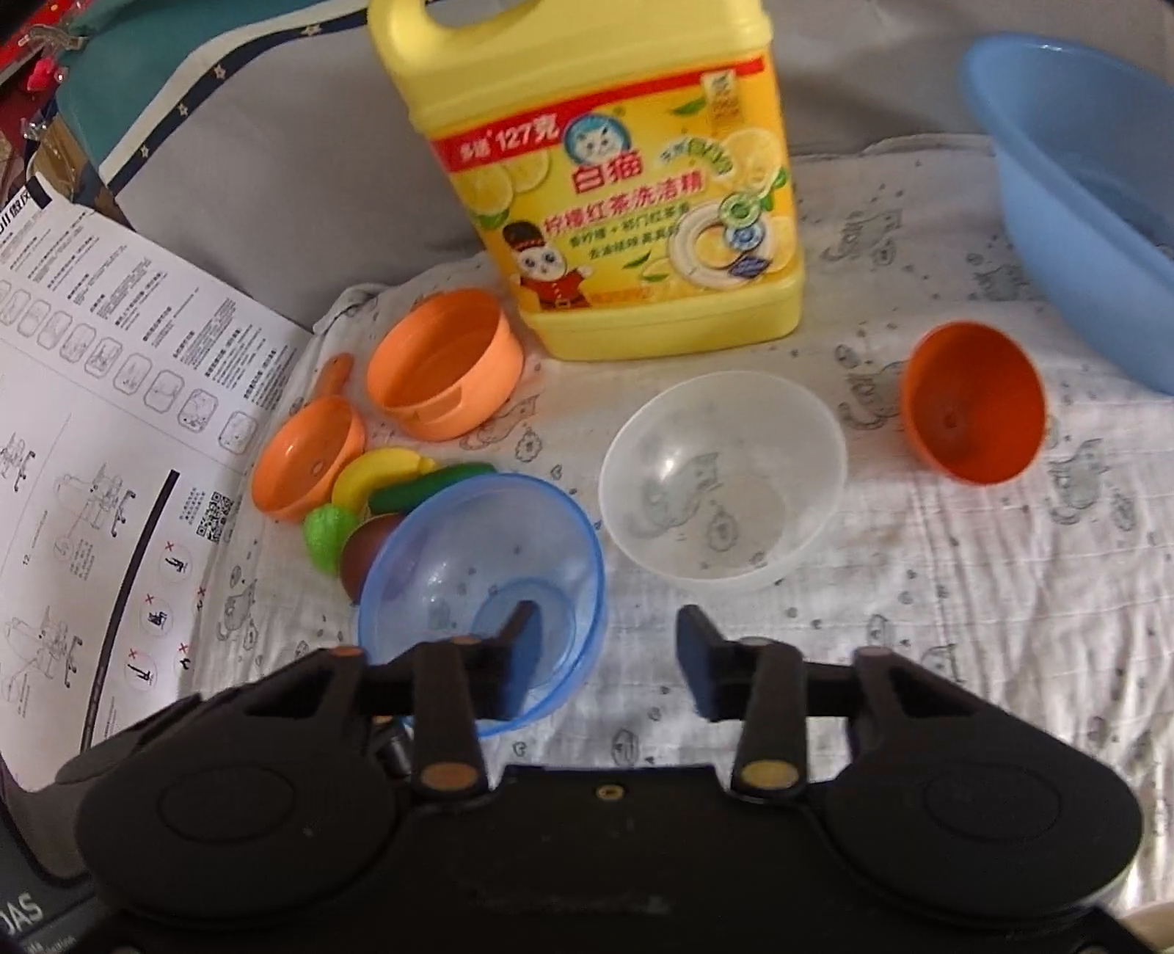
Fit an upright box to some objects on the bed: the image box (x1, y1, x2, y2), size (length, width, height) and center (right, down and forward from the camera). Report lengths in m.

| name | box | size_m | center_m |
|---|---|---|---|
| orange cup | [901, 321, 1046, 485] | [0.063, 0.057, 0.041] | [0.158, -0.028, 0.180] |
| clear plastic bowl | [599, 371, 847, 593] | [0.087, 0.081, 0.034] | [0.055, 0.002, 0.210] |

